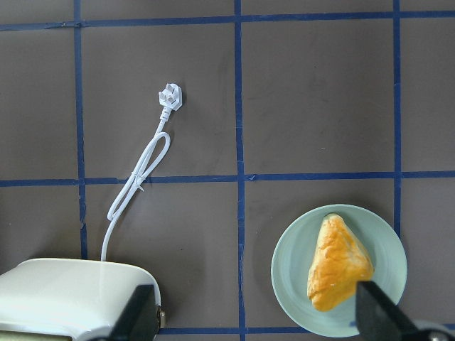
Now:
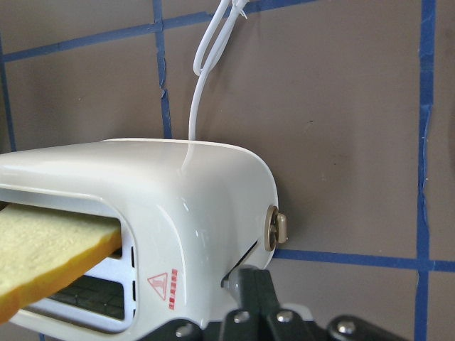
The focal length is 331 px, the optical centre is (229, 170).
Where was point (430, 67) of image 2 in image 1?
[242, 224]
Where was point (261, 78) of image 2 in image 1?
[152, 222]
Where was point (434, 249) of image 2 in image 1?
[247, 321]
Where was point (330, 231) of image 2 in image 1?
[192, 315]
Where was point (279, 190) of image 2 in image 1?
[161, 292]
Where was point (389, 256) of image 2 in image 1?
[225, 327]
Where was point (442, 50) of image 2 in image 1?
[247, 217]
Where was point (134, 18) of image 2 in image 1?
[62, 173]
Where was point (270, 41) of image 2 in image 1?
[157, 201]
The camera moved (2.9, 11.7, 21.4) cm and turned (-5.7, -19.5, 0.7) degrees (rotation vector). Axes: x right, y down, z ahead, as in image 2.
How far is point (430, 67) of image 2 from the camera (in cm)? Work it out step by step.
In image 1: (242, 224)
Lens distortion: small
Without the rotation = (242, 224) rotated by (5.7, 19.5, -0.7) degrees = (361, 192)
Disparity in y = 192 − 67 = 125 px
Pixels from centre = 192 − 170 = 22 px
Depth = (focal length × move down − pixels from centre × move ahead) ÷ disparity = (331 × 11.7 − 22 × 21.4) ÷ 125 = (3872.7 − 470.8) ÷ 125 = 3401.9 ÷ 125 = 27.2 cm
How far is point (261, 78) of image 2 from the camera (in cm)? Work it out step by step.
In image 1: (152, 222)
Lens distortion: small
Without the rotation = (152, 222) rotated by (5.7, 19.5, -0.7) degrees = (267, 188)
Disparity in y = 188 − 78 = 110 px
Pixels from centre = 188 − 170 = 18 px
Depth = (focal length × move down − pixels from centre × move ahead) ÷ disparity = (331 × 11.7 − 18 × 21.4) ÷ 110 = (3872.7 − 385.2) ÷ 110 = 3487.5 ÷ 110 = 31.7 cm
